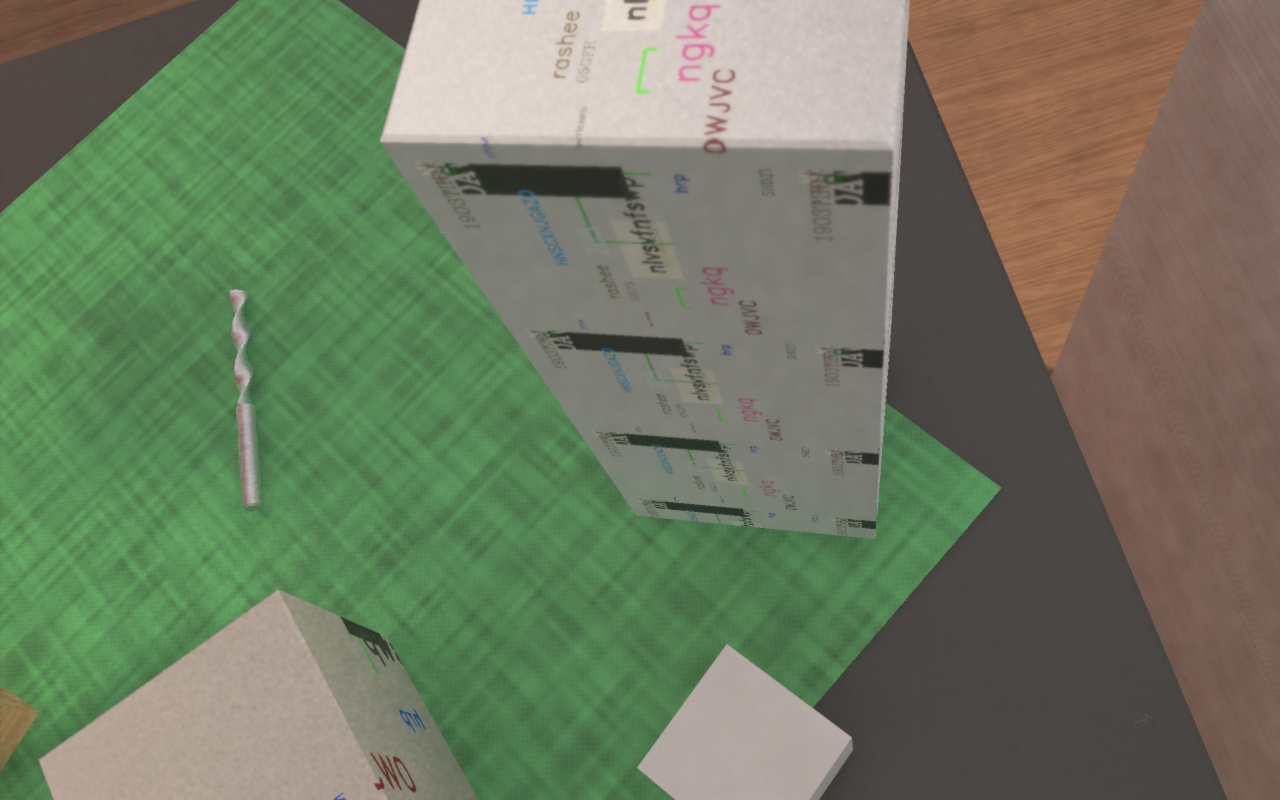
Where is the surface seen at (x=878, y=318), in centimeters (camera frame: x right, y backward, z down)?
(4.0, -18.1, -1.4)

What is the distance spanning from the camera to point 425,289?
37.5cm

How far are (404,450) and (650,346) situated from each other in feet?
0.553

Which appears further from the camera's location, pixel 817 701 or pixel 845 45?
pixel 817 701

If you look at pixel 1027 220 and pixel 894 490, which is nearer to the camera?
pixel 894 490

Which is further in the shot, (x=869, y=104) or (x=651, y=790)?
(x=651, y=790)

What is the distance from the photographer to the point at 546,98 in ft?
0.491

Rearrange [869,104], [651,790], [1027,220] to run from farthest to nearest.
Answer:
1. [1027,220]
2. [651,790]
3. [869,104]

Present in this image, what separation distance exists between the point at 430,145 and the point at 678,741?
170 millimetres

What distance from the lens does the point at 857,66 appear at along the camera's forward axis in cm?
14.2

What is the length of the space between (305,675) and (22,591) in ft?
0.540

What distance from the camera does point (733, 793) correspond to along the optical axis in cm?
25.8

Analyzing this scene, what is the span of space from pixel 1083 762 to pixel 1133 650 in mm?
33

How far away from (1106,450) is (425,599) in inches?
33.15

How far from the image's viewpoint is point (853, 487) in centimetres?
26.9

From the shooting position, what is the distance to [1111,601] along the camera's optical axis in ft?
0.969

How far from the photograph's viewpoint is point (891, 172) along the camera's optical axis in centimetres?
14.1

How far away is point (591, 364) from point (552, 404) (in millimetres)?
131

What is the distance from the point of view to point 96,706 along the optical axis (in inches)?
13.33

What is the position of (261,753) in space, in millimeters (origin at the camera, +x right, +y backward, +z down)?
(-89, -251, 83)

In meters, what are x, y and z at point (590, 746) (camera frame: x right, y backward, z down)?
(-0.014, -0.305, 0.099)

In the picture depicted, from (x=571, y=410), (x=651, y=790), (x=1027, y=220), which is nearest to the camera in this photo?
(x=571, y=410)

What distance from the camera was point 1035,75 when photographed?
127.4cm
